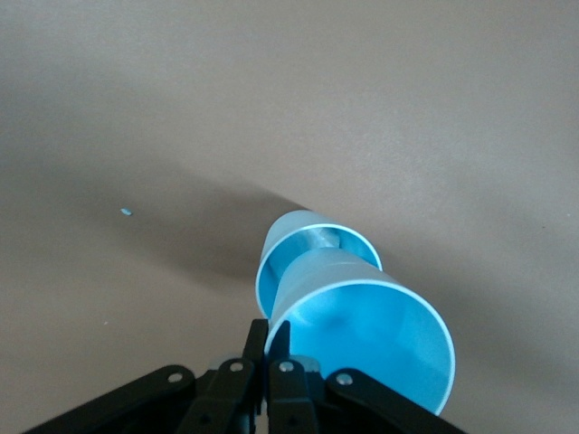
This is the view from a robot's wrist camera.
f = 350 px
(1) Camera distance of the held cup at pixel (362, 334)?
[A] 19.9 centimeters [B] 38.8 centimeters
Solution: A
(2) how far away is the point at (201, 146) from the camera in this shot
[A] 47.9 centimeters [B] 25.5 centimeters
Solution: B
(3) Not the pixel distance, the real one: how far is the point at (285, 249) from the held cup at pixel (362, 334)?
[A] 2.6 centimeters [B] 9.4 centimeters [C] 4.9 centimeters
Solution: B
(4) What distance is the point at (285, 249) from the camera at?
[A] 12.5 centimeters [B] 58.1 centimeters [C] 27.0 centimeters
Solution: C
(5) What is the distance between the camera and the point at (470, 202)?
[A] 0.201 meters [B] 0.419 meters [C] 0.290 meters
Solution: C
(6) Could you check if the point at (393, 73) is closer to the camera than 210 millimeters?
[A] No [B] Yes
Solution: A
